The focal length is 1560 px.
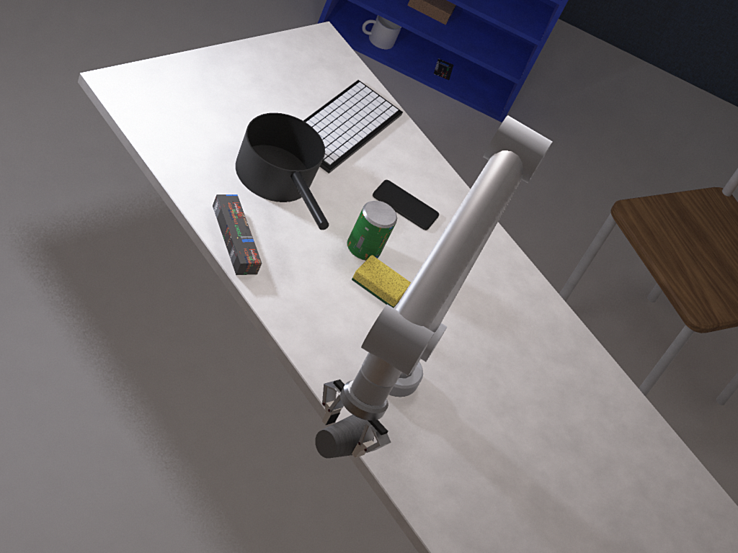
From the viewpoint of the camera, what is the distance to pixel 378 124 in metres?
3.46

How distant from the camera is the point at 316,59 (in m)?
3.57

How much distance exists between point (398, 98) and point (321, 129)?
57.28 inches

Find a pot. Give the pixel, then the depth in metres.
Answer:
[282,160], 3.298 metres

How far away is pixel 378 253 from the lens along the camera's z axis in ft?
10.43

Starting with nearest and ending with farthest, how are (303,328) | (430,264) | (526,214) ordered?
(430,264), (303,328), (526,214)

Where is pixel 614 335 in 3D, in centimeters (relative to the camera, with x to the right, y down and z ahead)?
(69.8, 16.9, 442.6)

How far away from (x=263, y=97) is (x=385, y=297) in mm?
594

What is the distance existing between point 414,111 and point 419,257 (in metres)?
1.61

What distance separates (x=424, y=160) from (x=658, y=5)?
2079 millimetres

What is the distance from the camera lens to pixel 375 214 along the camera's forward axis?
10.251ft

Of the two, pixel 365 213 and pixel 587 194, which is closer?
pixel 365 213

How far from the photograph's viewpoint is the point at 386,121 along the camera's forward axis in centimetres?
348.2

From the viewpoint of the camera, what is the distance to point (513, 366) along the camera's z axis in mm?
3128

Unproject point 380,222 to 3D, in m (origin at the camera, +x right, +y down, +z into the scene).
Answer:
(0.022, -0.109, 3.115)

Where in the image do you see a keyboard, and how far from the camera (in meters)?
[351,122], 3.436 meters

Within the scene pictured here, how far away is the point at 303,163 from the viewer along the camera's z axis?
3.31m

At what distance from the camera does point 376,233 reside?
312.5cm

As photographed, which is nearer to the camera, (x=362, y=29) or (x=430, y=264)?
(x=430, y=264)
